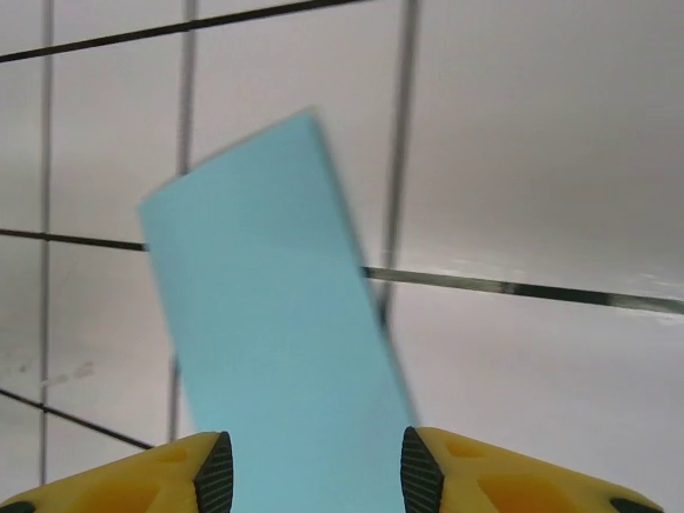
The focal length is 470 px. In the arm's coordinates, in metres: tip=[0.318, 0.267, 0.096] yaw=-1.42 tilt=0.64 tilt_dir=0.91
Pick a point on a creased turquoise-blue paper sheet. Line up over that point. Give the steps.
Creased turquoise-blue paper sheet: at (287, 362)
Going straight down, the gripper lands at: (422, 373)
Gap right in the picture ≈ -0.056 m
Gap up in the picture ≈ 0.000 m
Picture right, in the arm's axes = (cos(yaw), sin(yaw)) = (cos(-1.42), sin(-1.42)) = (0.150, -0.989)
Picture up, in the arm's axes = (-sin(yaw), cos(yaw)) = (0.989, 0.150)
Move = gap right * picture right + gap up * picture up = -0.056 * (0.150, -0.989) + 0.000 * (0.989, 0.150) = (-0.008, 0.055) m
Target = tip + move = (0.318, 0.267) + (-0.008, 0.055) = (0.310, 0.322) m
Distance to move = sqrt((-0.008)^2 + 0.055^2) = 0.056 m
Lined up before moving (within 0.02 m)? 0.056 >= 0.02, so no
